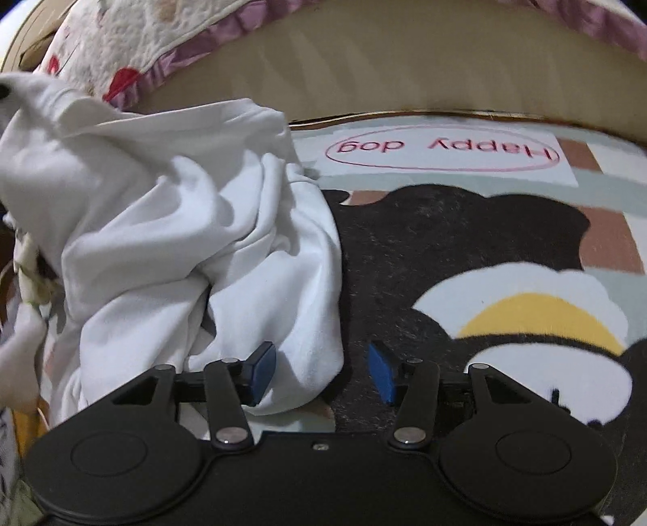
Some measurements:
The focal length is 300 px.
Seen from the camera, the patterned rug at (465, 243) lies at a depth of 8.0 inches.
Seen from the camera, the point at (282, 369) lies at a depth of 5.4 inches.
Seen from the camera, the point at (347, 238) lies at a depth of 9.5 inches.
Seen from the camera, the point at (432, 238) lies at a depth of 8.4 inches.
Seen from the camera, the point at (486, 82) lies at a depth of 10.8 inches.
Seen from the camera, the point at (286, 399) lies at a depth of 5.3 inches.
